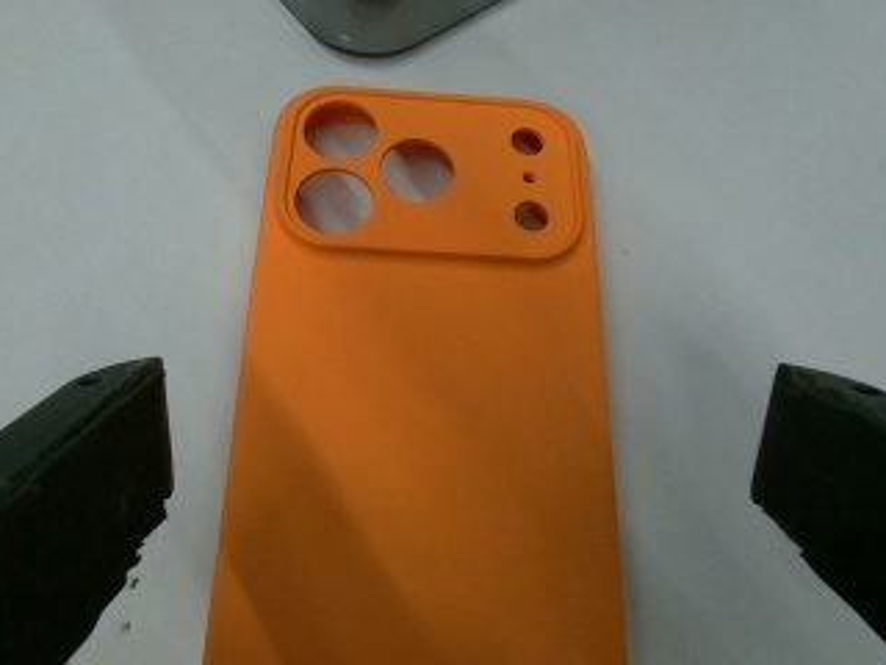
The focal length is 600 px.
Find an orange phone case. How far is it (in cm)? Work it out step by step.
Pixel: (425, 417)
Opposite edges: (242, 376), (604, 376)
Apparent span = 604 - 242 = 362 px
Physical span ≈ 7.3 cm
Distance from the camera = focal length · physical span / apparent span = 600 · 7.3 / 362 = 12.1 cm
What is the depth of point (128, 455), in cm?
7.4
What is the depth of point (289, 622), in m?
0.11
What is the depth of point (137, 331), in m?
0.13
